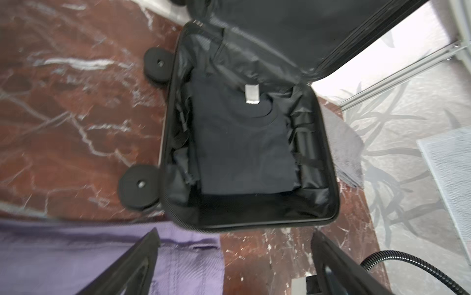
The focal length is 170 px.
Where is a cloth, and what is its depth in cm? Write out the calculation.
Pixel: (244, 157)
Opposite edges: (243, 92), (243, 193)
Apparent span = 193 - 92 = 101 px
Actual span ≈ 20.6 cm
Distance from the camera = focal length * actual span / apparent span = 170 * 20.6 / 101 = 34.7 cm
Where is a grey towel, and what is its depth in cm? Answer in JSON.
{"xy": [346, 142], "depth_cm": 61.8}
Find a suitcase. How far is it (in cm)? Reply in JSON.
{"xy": [277, 45], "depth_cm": 37.2}
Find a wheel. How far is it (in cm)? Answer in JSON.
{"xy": [138, 192], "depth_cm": 22.6}
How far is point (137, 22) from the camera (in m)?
0.353
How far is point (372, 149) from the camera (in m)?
0.707
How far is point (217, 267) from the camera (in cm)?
24.4
